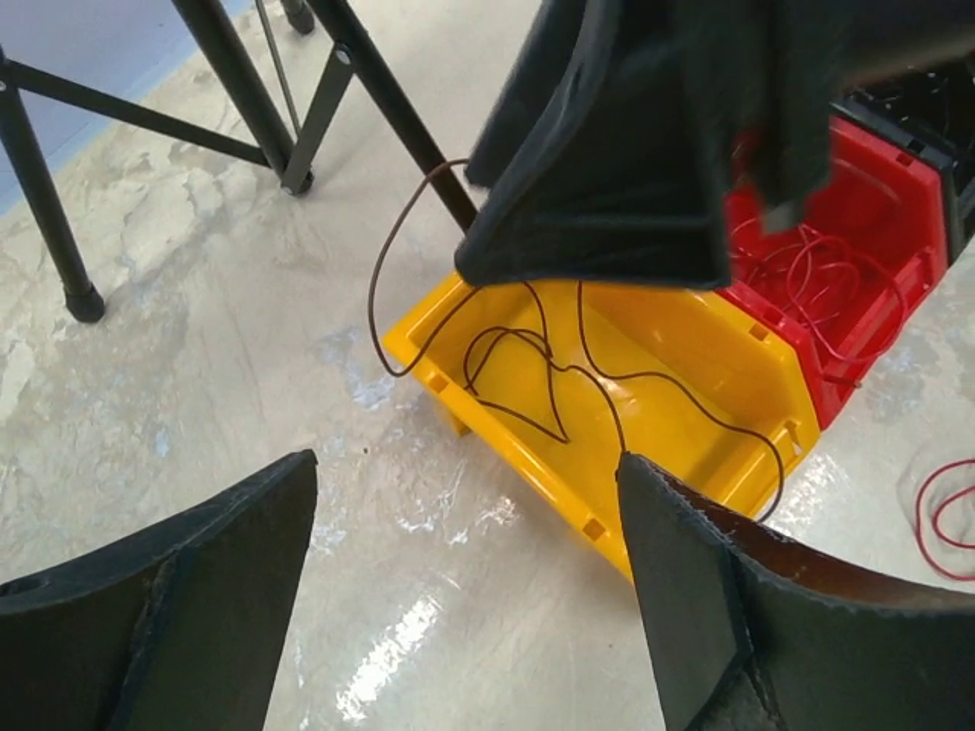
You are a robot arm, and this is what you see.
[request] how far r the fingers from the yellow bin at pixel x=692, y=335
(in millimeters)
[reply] 180 millimeters
